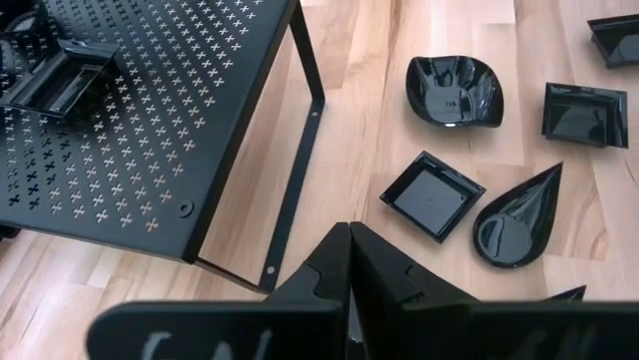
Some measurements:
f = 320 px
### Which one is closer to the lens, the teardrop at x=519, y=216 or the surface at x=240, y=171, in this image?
teardrop at x=519, y=216

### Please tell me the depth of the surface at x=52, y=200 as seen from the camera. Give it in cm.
18.2

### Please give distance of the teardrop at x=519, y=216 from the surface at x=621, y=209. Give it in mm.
84

